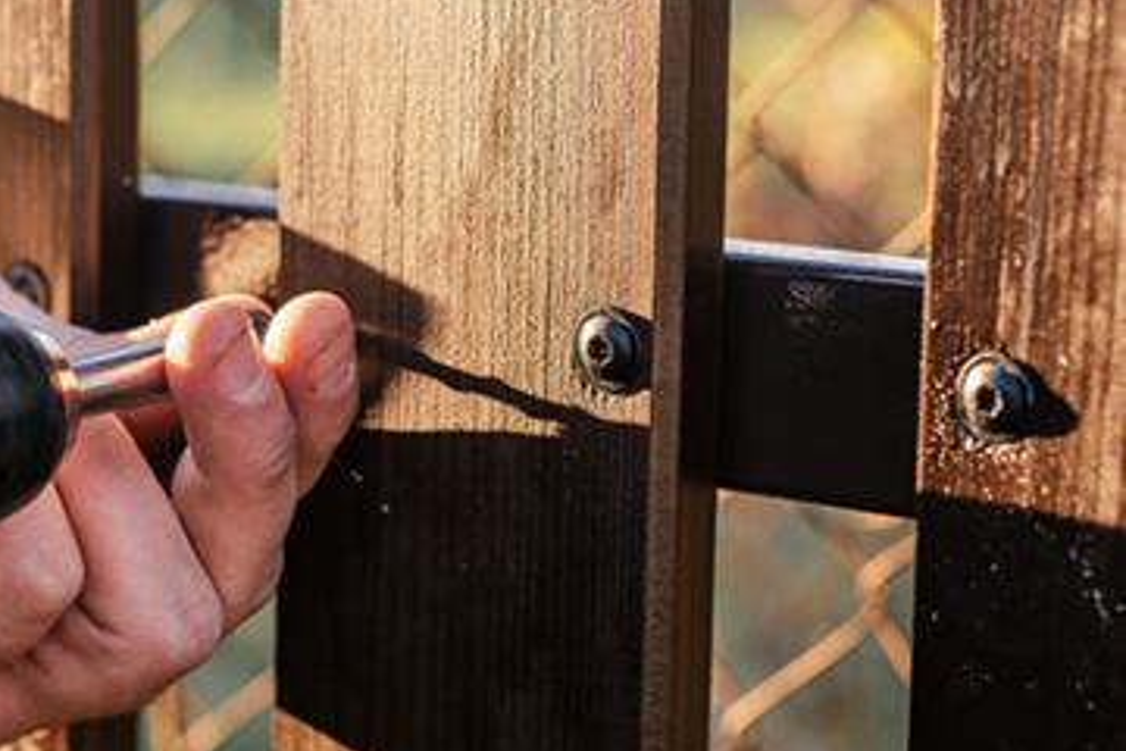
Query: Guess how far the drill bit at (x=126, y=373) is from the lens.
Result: 0.777 m from the camera.
